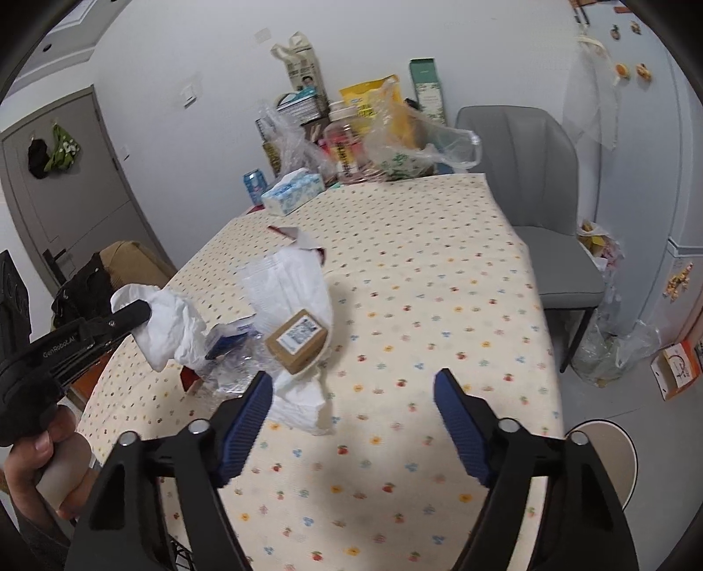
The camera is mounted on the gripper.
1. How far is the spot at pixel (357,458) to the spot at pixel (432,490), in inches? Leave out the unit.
2.4
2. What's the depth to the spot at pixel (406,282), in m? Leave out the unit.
0.310
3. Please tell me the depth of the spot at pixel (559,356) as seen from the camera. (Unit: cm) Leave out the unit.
84.8
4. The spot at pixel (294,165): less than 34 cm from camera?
nope
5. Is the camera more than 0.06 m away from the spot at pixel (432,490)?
yep
